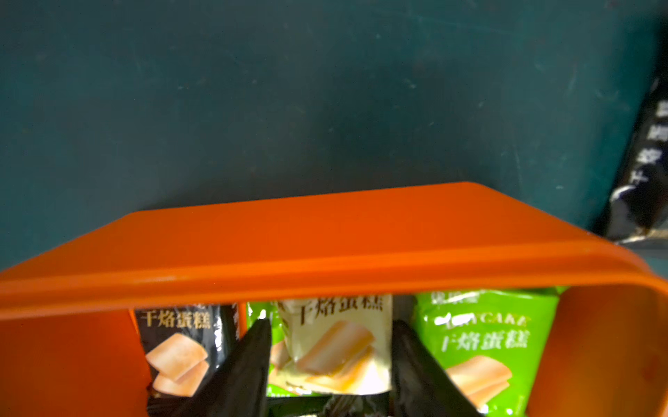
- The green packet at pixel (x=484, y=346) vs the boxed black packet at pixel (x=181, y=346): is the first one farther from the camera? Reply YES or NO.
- NO
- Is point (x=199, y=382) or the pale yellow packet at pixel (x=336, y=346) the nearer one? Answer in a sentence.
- Out of point (x=199, y=382) and the pale yellow packet at pixel (x=336, y=346), closest to the camera is the pale yellow packet at pixel (x=336, y=346).
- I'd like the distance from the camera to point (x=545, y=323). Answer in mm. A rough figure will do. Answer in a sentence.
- In camera coordinates, point (x=545, y=323) has a depth of 80 millimetres.
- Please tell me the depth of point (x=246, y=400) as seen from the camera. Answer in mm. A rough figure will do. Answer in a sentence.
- The distance between the lens and point (x=246, y=400) is 70 millimetres.
